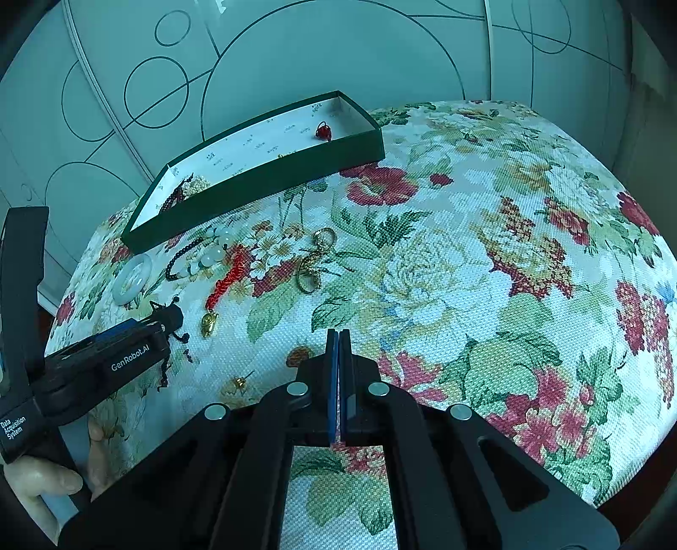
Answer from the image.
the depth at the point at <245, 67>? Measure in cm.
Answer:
About 30.7cm.
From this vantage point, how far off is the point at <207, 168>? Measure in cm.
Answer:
About 36.3cm.
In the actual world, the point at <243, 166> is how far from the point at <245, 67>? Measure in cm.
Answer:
About 19.1cm.
